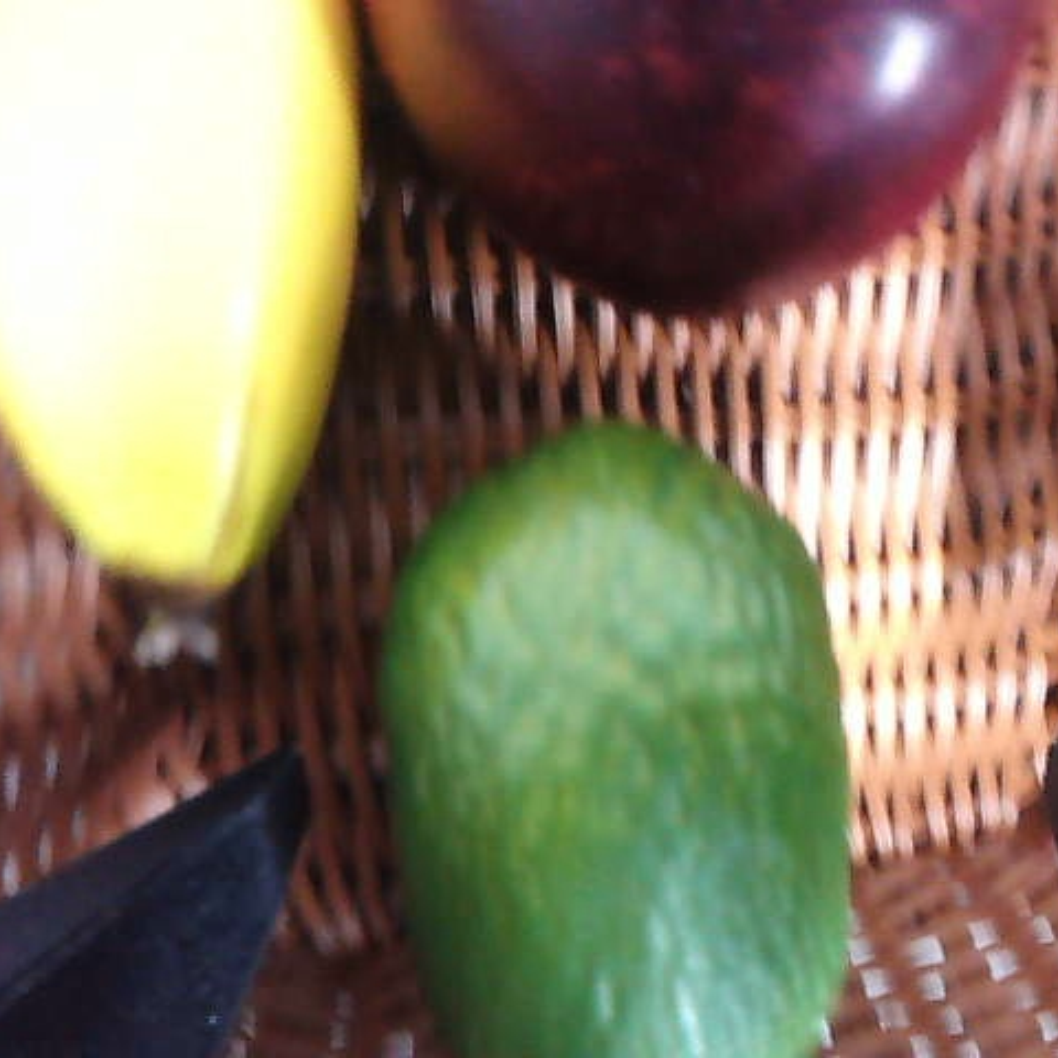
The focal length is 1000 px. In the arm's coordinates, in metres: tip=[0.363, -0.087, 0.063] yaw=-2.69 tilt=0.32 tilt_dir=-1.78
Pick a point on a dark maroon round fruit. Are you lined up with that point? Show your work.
Dark maroon round fruit: pixel (697, 122)
Where the gripper would land: (688, 769)
Offset right in the picture ~ -0.005 m
Offset up in the picture ~ 0.068 m
Picture right, in the arm's axes = (cos(yaw), sin(yaw)) = (cos(-2.69), sin(-2.69)) = (-0.900, -0.436)
Picture up, in the arm's axes = (-sin(yaw), cos(yaw)) = (0.436, -0.900)
Move = offset right * picture right + offset up * picture up = -0.005 * (-0.900, -0.436) + 0.068 * (0.436, -0.900) = (0.034, -0.059) m
Goal = tip + move = (0.363, -0.087) + (0.034, -0.059) = (0.397, -0.146) m
Length of the move = sqrt(0.034**2 + (-0.059)**2) = 0.068 m
Lined up (within 0.02 m)? 0.068 >= 0.02, so no
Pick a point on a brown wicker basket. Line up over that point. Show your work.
Brown wicker basket: pixel (995, 554)
Where the gripper would land: (688, 769)
Offset right in the picture ~ 0.057 m
Offset up in the picture ~ 0.020 m
Picture right, in the arm's axes = (cos(yaw), sin(yaw)) = (cos(-2.69), sin(-2.69)) = (-0.900, -0.436)
Picture up, in the arm's axes = (-sin(yaw), cos(yaw)) = (0.436, -0.900)
Move = offset right * picture right + offset up * picture up = 0.057 * (-0.900, -0.436) + 0.020 * (0.436, -0.900) = (-0.043, -0.043) m
Goal = tip + move = (0.363, -0.087) + (-0.043, -0.043) = (0.320, -0.130) m
Length of the move = sqrt((-0.043)**2 + (-0.043)**2) = 0.061 m
Lined up to begin with (within 0.02 m)? 0.061 >= 0.02, so no
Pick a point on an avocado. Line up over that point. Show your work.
Avocado: pixel (616, 752)
Where the gripper would land: (688, 769)
Offset right in the picture ~ -0.012 m
Offset up in the picture ~ 0.009 m
Picture right, in the arm's axes = (cos(yaw), sin(yaw)) = (cos(-2.69), sin(-2.69)) = (-0.900, -0.436)
Picture up, in the arm's axes = (-sin(yaw), cos(yaw)) = (0.436, -0.900)
Move = offset right * picture right + offset up * picture up = -0.012 * (-0.900, -0.436) + 0.009 * (0.436, -0.900) = (0.015, -0.003) m
Goal = tip + move = (0.363, -0.087) + (0.015, -0.003) = (0.378, -0.090) m
Length of the move = sqrt(0.015**2 + (-0.003)**2) = 0.015 m
Lined up to begin with (within 0.02 m)? 0.015 < 0.02, so yes
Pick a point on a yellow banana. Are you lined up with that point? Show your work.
Yellow banana: pixel (159, 265)
Where the gripper would land: (688, 769)
Offset right in the picture ~ -0.054 m
Offset up in the picture ~ 0.057 m
Picture right, in the arm's axes = (cos(yaw), sin(yaw)) = (cos(-2.69), sin(-2.69)) = (-0.900, -0.436)
Picture up, in the arm's axes = (-sin(yaw), cos(yaw)) = (0.436, -0.900)
Move = offset right * picture right + offset up * picture up = -0.054 * (-0.900, -0.436) + 0.057 * (0.436, -0.900) = (0.073, -0.028) m
Goal = tip + move = (0.363, -0.087) + (0.073, -0.028) = (0.436, -0.115) m
Length of the move = sqrt(0.073**2 + (-0.028)**2) = 0.078 m
Lined up (within 0.02 m)? 0.078 >= 0.02, so no
